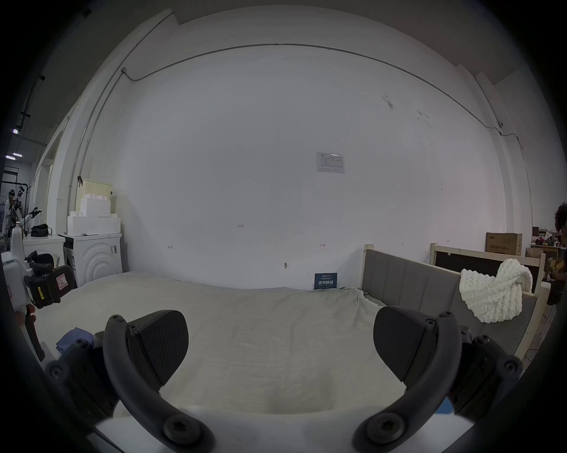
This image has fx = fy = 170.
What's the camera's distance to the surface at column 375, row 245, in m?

Approx. 1.228 m

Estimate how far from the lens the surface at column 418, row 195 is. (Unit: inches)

Approx. 48.3 in

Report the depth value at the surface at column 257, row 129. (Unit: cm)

Approx. 121.7 cm

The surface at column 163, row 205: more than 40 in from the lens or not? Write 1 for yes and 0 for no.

1

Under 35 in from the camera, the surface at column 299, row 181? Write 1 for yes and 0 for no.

0

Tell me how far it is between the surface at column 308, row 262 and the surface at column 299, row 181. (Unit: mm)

Approx. 611 mm

